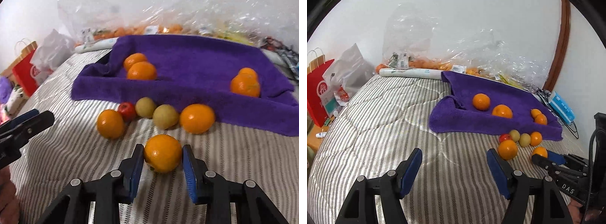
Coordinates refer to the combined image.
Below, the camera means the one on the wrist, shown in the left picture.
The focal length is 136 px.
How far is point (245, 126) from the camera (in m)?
0.146
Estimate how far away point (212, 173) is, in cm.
7.5
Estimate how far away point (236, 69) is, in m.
0.223
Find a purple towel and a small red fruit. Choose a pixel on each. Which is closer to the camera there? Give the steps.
Purple towel: at (193, 56), depth ≈ 26.4 cm
Small red fruit: at (127, 111), depth ≈ 15.5 cm
Compare the depths: 15.5 < 26.4
Closer: small red fruit
